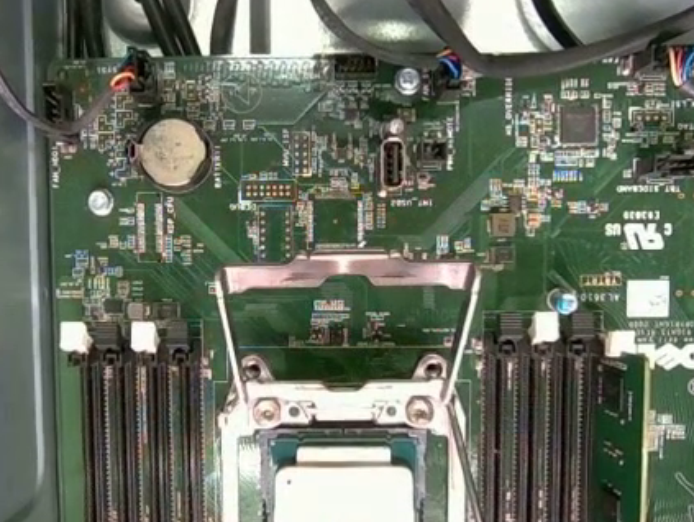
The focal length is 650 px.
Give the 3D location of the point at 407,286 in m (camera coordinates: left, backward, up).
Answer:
(-0.018, -0.200, -0.008)

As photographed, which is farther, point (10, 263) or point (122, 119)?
point (122, 119)

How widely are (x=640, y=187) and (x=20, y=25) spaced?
0.627 ft

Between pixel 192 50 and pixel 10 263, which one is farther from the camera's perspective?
pixel 192 50

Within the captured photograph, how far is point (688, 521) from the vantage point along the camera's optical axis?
0.20 meters

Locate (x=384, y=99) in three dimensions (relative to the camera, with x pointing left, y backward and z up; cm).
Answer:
(-1.1, -20.3, 4.9)

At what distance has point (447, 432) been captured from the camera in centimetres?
19.8

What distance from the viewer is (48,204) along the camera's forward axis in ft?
0.66

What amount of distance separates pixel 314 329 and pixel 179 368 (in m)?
0.04

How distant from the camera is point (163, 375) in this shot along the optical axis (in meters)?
0.20

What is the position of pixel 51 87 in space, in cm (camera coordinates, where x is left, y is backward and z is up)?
(8.7, -19.1, 5.1)

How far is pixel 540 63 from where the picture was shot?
0.641 ft

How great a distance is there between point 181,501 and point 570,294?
135 millimetres

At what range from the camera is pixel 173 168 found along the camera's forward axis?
0.19 m

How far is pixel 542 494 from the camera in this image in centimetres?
19.9

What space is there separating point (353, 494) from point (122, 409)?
7.6 centimetres

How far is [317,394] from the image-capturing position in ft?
0.63

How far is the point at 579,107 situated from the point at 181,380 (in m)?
0.15

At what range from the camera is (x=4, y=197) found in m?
0.18

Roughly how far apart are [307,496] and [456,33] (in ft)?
0.45
